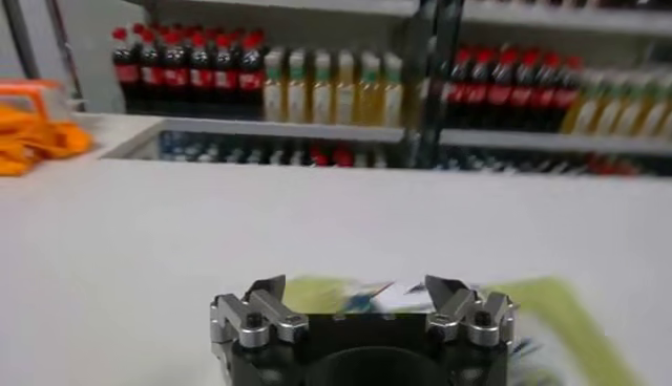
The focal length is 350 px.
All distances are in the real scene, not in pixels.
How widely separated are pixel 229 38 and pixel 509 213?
2.905 ft

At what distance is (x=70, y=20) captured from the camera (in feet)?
3.20

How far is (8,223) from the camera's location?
394 millimetres

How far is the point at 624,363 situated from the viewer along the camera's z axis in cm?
27.8

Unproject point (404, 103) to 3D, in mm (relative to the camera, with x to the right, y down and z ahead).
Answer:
(210, -292, 1062)

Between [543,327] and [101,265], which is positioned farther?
[101,265]

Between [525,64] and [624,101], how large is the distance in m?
0.35

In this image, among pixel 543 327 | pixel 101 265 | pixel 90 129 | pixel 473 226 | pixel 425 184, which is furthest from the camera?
pixel 90 129

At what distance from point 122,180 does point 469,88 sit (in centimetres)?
95.6

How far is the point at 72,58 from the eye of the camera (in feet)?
2.92

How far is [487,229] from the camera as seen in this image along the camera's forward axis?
448 millimetres

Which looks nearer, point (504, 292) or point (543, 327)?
point (543, 327)

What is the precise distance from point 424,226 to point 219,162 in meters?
0.89

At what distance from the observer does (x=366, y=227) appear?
0.43m

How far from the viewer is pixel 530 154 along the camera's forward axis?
1.35 m

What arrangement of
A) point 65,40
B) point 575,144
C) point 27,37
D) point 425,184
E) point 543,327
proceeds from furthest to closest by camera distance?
point 27,37 → point 575,144 → point 65,40 → point 425,184 → point 543,327

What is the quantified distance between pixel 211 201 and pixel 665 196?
0.72 metres

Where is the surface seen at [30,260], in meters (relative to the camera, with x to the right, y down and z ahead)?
(-0.305, 0.062, 0.343)

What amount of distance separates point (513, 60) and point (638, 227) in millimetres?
725

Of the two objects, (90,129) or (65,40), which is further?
(65,40)

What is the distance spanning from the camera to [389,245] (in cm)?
40.1

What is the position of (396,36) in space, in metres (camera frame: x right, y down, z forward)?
(0.206, -0.554, 1.178)

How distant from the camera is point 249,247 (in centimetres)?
38.2
